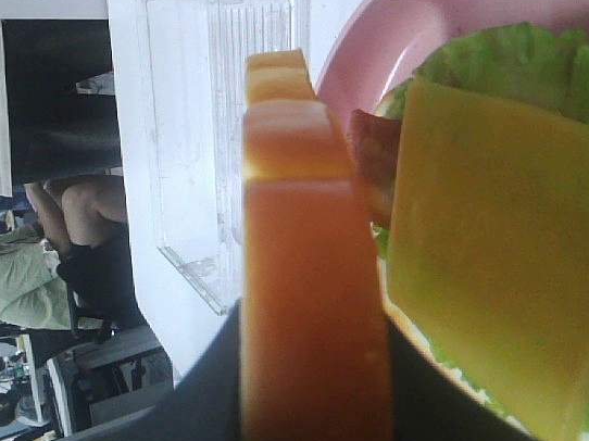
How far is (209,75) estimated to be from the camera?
1.296ft

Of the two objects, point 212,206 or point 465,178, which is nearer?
point 465,178

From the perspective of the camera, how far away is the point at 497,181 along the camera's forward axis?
0.16m

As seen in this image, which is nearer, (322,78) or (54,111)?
(322,78)

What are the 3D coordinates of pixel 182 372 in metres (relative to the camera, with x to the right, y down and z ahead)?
(-0.124, 0.166, 0.611)

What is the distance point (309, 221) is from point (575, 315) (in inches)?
3.95

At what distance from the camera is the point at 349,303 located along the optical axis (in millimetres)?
70

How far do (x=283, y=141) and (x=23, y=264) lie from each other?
76.31 inches

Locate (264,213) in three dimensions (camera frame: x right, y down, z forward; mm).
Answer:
(-4, -1, 74)

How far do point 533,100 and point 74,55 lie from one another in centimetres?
93.6

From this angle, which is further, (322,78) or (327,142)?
(322,78)

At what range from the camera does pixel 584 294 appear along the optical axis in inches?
5.46

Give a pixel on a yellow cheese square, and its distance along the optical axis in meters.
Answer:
(496, 266), 0.161 meters

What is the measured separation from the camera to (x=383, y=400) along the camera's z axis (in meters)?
0.07

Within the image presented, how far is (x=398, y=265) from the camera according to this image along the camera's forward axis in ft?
0.64

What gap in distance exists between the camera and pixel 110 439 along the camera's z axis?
1349 millimetres

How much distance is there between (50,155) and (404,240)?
91.4 centimetres

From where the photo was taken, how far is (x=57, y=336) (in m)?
2.07
